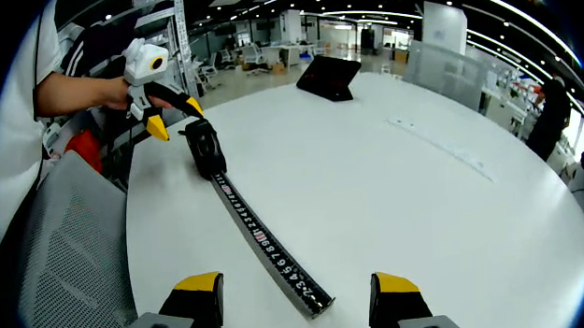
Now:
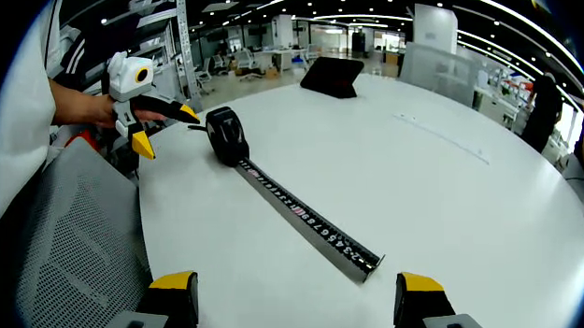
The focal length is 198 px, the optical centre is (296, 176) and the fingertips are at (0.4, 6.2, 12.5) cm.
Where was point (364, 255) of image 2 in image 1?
[316, 292]
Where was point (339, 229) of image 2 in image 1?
[295, 261]
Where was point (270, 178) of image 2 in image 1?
[240, 197]
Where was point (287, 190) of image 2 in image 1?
[253, 211]
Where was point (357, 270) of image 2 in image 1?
[306, 308]
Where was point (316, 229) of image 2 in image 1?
[273, 258]
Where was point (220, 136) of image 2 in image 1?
[196, 150]
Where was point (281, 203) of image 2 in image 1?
[245, 226]
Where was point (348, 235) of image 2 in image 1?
[303, 269]
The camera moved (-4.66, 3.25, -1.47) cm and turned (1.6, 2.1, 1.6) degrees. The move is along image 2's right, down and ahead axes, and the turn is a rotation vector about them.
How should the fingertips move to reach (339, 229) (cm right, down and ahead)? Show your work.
Same point in image 1: (295, 261)
Lens distortion: small
With the camera's turn undone = (295, 261) rotated by (-1.6, -2.1, -1.6) degrees = (290, 268)
Parallax in x = 290 - 339 = -49 px
Pixels from centre = 290 - 296 = -6 px
Depth = (focal length * move right - pixels from centre * move ahead) / parallax = (198 * (-4.66) - (-6) * (-1.47)) / (-49) = (-922.68 - 8.82) / (-49) = -931.5 / (-49) = 19.0 cm
Right of the camera ≈ 4.3 cm
Down from the camera ≈ 5.3 cm
Offset = (right, down, depth) - fingertips = (4.3, 5.3, 19.0) - (0.4, 6.2, 12.5) = (3.9, -0.9, 6.5) cm
Between the fingers? no
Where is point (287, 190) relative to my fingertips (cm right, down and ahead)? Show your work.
Same point in image 1: (253, 211)
Lens distortion: small
With the camera's turn undone = (253, 211) rotated by (-1.6, -2.1, -1.6) degrees = (246, 218)
Parallax in x = 246 - 287 = -41 px
Pixels from centre = 246 - 296 = -50 px
Depth = (focal length * move right - pixels from centre * move ahead) / parallax = (198 * (-4.66) - (-50) * (-1.47)) / (-41) = (-922.68 - 73.5) / (-41) = -996.18 / (-41) = 24.3 cm
Right of the camera = (x - centre x) * depth / focal length = (287 - 296) * 24.3 / 198 = -1.1 cm
Down from the camera = (y - centre y) * depth / focal length = (190 - 176) * 24.3 / 198 = 1.7 cm
Offset = (right, down, depth) - fingertips = (-1.1, 1.7, 24.3) - (0.4, 6.2, 12.5) = (-1.5, -4.5, 11.8) cm
Between the fingers? no
